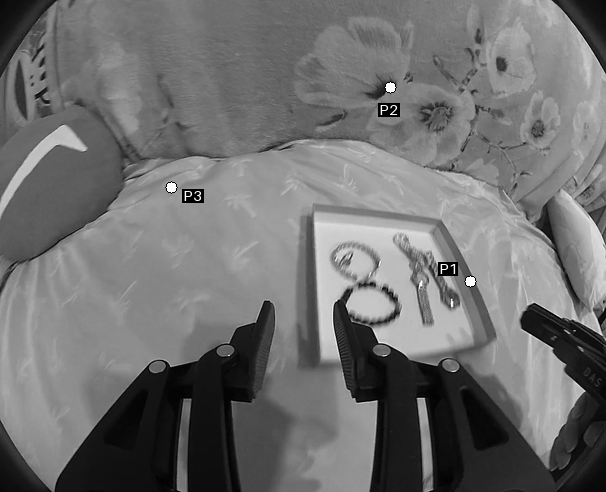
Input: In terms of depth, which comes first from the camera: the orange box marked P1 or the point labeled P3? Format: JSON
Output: {"value": "orange box marked P1"}
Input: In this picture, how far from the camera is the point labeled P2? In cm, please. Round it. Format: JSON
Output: {"value_cm": 30}
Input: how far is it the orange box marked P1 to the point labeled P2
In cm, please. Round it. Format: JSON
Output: {"value_cm": 32}
